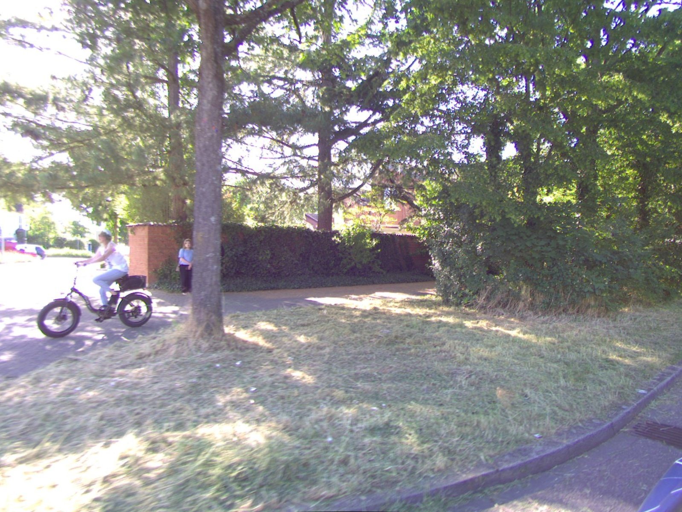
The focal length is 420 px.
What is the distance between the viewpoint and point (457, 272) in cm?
963

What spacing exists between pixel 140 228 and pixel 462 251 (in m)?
10.3

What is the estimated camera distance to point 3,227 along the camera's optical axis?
61.9 meters

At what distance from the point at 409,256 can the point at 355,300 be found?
34.8ft

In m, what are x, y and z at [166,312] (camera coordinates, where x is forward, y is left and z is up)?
(5.07, 2.08, -0.65)

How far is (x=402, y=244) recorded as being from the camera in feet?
68.3

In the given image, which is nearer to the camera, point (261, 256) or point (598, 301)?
point (598, 301)

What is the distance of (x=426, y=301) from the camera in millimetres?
10311

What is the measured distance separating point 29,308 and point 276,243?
26.7 feet

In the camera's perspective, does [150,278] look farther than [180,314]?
Yes

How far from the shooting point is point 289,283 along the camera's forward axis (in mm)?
14345

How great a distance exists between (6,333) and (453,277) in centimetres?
876

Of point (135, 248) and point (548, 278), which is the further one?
point (135, 248)

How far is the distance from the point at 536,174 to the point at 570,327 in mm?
3029

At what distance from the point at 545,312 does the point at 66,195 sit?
39.1 ft

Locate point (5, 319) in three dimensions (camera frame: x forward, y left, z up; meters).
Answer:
(8.13, 6.33, -1.15)

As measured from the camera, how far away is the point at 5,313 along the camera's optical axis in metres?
8.71

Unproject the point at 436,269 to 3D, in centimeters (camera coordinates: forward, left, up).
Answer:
(1058, -240, -32)

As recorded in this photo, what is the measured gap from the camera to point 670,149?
11.3 meters

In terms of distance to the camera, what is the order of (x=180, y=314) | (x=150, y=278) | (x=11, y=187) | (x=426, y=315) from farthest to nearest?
(x=11, y=187), (x=426, y=315), (x=150, y=278), (x=180, y=314)

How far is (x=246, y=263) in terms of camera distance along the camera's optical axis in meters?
14.8

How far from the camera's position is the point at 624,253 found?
9.03 meters

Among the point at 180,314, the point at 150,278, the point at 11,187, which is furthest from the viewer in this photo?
the point at 11,187
